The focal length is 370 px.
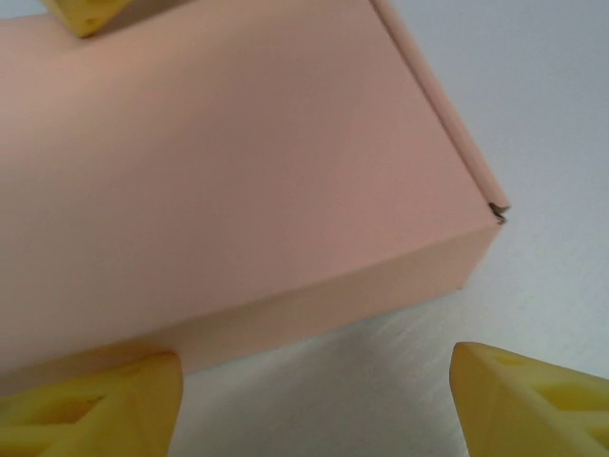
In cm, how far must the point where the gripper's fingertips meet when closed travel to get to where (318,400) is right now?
2.7

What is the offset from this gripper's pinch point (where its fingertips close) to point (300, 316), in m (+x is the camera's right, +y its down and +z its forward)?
(-0.002, -0.011, 0.008)

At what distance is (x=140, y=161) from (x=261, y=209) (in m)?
0.034

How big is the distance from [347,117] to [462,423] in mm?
82

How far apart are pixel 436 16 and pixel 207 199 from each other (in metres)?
0.173

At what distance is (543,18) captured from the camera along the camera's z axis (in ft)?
0.652

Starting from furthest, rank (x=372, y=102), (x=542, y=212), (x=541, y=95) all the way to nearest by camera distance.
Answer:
1. (x=541, y=95)
2. (x=542, y=212)
3. (x=372, y=102)

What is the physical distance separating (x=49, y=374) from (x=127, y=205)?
41mm

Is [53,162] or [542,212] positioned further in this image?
[542,212]

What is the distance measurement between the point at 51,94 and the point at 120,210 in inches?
1.74

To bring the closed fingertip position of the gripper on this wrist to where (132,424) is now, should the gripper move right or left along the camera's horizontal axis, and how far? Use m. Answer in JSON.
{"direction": "left", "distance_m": 0.035}

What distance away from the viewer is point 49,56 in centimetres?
10.9

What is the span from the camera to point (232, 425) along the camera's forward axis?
0.109 metres

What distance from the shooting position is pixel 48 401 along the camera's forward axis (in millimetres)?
70

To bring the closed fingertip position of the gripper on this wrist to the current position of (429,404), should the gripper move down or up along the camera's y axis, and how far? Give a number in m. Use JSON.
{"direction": "down", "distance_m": 0.020}

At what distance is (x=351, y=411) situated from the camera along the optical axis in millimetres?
113

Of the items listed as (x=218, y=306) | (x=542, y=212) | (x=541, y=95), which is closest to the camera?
(x=218, y=306)

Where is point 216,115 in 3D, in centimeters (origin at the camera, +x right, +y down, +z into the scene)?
(-2.3, -3.1, 10.2)

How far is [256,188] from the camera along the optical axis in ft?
0.308

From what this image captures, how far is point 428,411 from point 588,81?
176mm

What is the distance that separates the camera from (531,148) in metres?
0.161

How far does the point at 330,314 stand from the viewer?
0.108 m

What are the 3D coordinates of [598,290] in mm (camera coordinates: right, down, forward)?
(108, 23, 135)

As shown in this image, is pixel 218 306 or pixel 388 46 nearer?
pixel 218 306

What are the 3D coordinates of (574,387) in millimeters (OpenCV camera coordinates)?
(51, 30, 69)

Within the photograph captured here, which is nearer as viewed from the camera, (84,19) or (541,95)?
(84,19)

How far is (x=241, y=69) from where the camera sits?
0.358 feet
